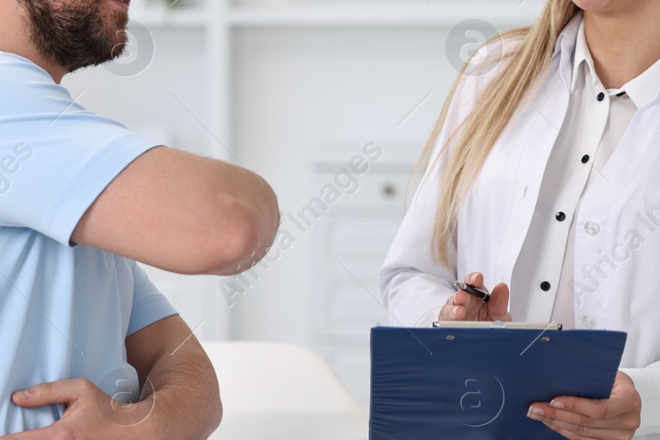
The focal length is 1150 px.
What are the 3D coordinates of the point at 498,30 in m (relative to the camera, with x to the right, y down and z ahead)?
(0.50, -0.57, 3.47)

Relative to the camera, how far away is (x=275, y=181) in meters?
3.72

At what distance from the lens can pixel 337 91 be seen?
3.71 metres

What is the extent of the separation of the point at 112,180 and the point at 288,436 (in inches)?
57.2

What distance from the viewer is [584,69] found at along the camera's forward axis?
1.45m

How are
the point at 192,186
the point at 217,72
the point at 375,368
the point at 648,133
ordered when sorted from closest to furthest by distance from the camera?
the point at 192,186 → the point at 375,368 → the point at 648,133 → the point at 217,72

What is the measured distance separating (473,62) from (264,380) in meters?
1.08

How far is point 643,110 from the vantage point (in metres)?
1.36

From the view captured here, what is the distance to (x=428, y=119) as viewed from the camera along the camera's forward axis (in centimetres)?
370

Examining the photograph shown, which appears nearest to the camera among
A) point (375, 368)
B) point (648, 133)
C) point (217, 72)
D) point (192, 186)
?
point (192, 186)

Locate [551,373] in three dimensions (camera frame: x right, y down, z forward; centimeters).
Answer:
(22, 15, 114)

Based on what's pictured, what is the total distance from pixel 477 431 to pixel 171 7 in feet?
8.49

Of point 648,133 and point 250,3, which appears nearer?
point 648,133

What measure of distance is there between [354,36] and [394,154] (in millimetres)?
407

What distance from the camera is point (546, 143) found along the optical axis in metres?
1.40

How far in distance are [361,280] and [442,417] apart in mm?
2389

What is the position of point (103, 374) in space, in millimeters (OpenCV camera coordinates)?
(-209, 142, 1059)

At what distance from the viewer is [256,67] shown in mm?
3719

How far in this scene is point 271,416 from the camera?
2.30 metres

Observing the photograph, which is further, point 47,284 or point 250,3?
point 250,3

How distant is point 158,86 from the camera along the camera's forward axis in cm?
369

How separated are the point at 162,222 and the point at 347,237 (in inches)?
104
